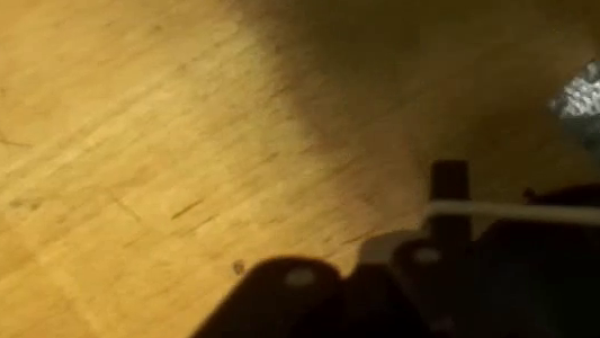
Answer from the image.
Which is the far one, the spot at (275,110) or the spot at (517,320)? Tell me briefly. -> My answer is the spot at (275,110).
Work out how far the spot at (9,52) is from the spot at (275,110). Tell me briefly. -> The distance is about 8 cm.
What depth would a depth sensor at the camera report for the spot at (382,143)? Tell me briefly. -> Maybe 24 cm.
